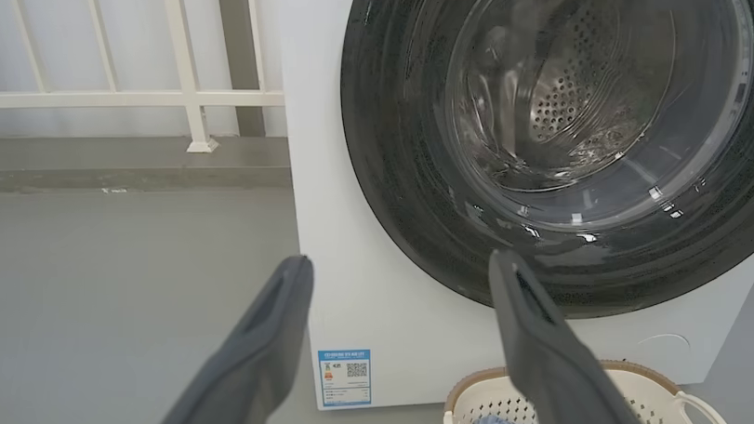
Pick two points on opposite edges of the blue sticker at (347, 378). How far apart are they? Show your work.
True size: about 6.2 cm
Edge pixels: (320, 378), (370, 378)
Size in the image = 370 - 320 = 50 px
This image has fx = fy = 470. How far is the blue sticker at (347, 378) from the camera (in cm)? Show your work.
Depth = focal length * true size / size in the image = 470 * 6.2 / 50 = 58.3 cm
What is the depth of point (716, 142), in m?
0.454
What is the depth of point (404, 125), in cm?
41.3
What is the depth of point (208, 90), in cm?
114.9
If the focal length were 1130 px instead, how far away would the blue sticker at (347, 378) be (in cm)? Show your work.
Depth = focal length * true size / size in the image = 1130 * 6.2 / 50 = 140.1 cm
